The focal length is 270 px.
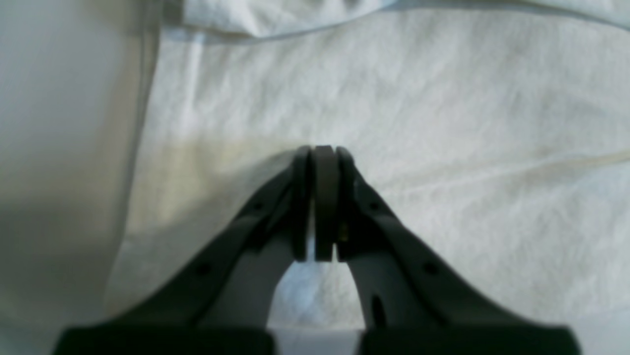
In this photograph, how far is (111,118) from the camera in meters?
0.120

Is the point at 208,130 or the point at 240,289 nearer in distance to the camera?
the point at 240,289

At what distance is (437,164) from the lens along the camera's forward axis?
0.443 feet

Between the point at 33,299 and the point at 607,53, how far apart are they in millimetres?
303

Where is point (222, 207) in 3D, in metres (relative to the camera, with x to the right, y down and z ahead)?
(-0.047, 0.013, 0.128)

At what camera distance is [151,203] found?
0.124m

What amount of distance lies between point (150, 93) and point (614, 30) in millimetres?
236

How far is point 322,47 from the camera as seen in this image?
0.420 feet

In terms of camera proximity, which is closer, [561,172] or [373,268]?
[373,268]

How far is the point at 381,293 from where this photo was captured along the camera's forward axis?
77 mm

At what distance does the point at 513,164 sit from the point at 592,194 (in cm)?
4.3

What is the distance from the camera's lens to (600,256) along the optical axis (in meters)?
0.133

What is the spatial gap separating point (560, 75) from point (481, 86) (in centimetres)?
4.2

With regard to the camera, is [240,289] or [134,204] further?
[134,204]

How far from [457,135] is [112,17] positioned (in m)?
0.170

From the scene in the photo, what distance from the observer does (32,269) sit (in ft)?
0.386

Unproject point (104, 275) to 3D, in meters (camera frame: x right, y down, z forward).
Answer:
(-0.100, 0.044, 0.122)

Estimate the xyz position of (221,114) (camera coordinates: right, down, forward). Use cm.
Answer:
(-4.7, -3.1, 12.7)

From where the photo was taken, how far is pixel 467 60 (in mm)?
136

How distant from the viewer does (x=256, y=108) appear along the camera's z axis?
0.128m

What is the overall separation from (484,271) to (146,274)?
16.7 cm
